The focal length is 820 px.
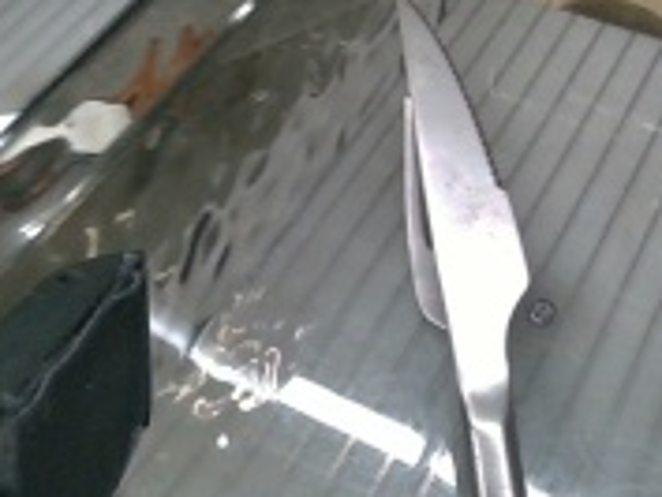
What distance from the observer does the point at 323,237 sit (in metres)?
0.226

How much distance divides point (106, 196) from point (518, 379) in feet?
0.345

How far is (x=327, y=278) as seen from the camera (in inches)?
8.63

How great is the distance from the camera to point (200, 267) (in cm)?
20.1

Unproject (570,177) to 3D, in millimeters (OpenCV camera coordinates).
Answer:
(68, -20, 231)

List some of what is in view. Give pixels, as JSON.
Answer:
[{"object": "metal knife", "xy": [476, 248]}]

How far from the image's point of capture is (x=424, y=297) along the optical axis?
0.210 meters

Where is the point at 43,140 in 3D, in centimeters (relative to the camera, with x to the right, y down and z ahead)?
(-5.7, -2.1, 16.1)

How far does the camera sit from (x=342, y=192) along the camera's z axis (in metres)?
0.234

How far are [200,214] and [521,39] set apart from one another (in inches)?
5.13

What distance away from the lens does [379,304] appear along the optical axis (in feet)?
0.700

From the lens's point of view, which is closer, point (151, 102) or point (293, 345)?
point (151, 102)

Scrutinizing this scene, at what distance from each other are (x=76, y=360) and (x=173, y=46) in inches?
4.73

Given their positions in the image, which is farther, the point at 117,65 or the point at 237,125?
the point at 237,125

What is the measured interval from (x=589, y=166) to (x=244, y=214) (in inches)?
3.94

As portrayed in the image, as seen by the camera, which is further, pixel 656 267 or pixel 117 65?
pixel 656 267

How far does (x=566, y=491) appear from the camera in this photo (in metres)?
0.183

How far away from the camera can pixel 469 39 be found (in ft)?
0.868
